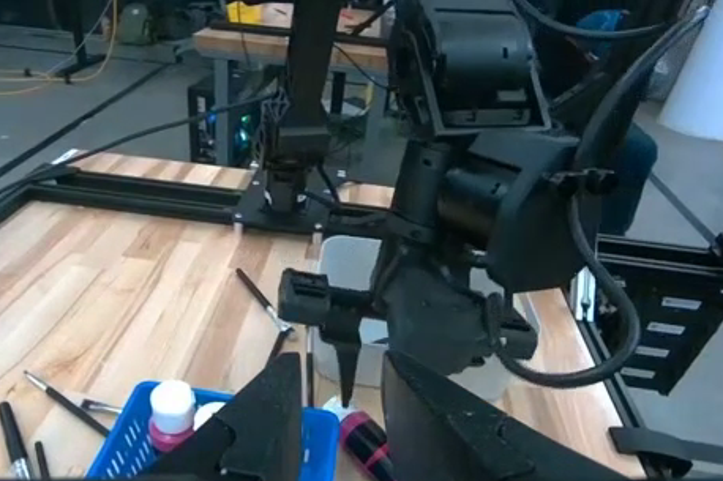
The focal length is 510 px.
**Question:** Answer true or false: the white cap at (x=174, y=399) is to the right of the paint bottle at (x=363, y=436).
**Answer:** false

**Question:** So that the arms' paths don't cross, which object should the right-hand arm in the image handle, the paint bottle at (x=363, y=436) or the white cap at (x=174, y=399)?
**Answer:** the paint bottle

